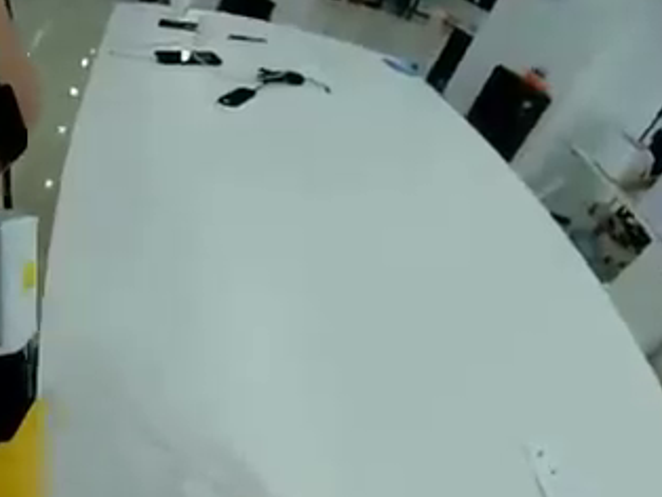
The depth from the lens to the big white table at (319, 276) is 0.60m.
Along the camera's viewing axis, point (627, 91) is 2.43m out.
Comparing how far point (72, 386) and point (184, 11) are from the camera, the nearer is point (72, 386).
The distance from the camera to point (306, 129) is 0.92m.
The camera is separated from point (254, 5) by 4.08m.
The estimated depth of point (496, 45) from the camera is 2.91m.
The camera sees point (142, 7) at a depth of 1.30m.
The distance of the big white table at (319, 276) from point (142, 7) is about 1.30m.
